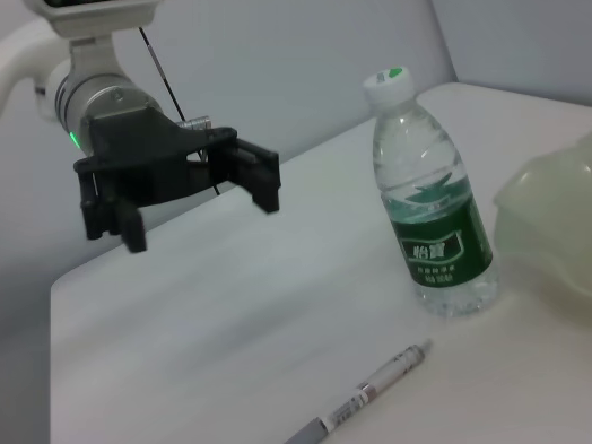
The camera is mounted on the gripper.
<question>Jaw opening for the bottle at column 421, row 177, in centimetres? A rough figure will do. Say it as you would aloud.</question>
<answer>six centimetres</answer>
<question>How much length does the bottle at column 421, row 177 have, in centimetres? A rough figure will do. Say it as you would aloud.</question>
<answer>eighteen centimetres</answer>
